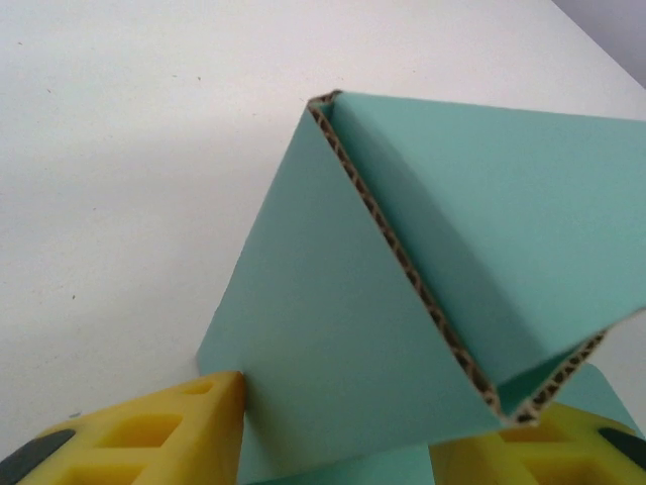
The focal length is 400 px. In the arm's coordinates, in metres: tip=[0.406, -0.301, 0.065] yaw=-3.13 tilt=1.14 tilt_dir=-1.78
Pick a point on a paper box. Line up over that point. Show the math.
Paper box: at (442, 255)
Spot straight below the gripper: (328, 389)
Error right in the image ≈ -0.011 m (measured in the arm's xy plane; from this camera angle, the point appears right of the landing spot)
Error up in the image ≈ 0.001 m
Image right, in the arm's axes = (cos(yaw), sin(yaw)) = (cos(-3.13), sin(-3.13)) = (-1.000, -0.012)
Image up, in the arm's axes = (-sin(yaw), cos(yaw)) = (0.012, -1.000)
Move = error right × image right + error up × image up = -0.011 × (-1.000, -0.012) + 0.001 × (0.012, -1.000) = (0.011, -0.001) m
New position = tip + move = (0.406, -0.301) + (0.011, -0.001) = (0.417, -0.302) m
Length of the move = √(0.011² + (-0.001)²) = 0.011 m
Lined up already (within 0.02 m)? 0.011 < 0.02, so yes
